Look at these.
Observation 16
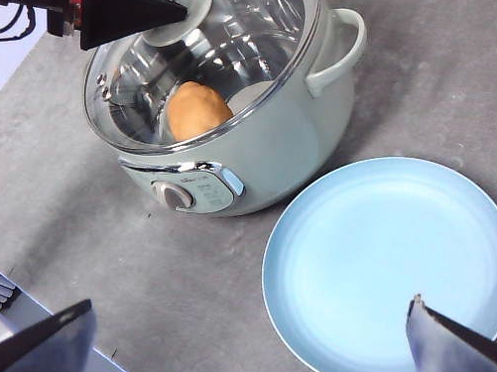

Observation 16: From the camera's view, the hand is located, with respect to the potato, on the right.
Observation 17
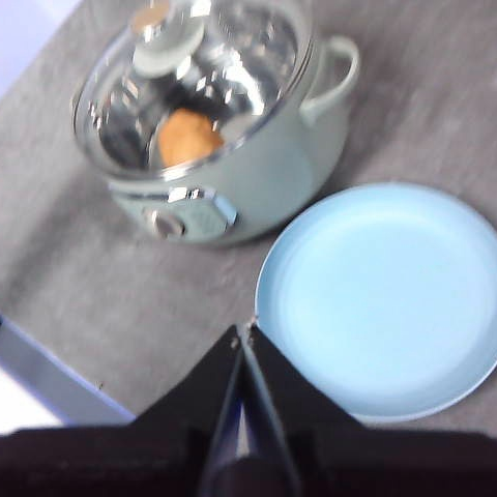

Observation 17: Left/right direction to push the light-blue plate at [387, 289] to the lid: left.
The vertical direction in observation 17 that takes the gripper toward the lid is up.
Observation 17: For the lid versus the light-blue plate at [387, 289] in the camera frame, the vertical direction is up.
